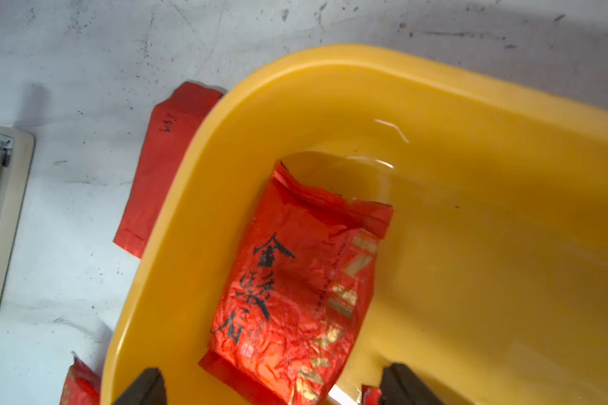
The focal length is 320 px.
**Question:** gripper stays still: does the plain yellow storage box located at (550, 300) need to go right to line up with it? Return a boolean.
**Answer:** False

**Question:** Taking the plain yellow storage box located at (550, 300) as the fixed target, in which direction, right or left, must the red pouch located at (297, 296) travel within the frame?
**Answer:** Right

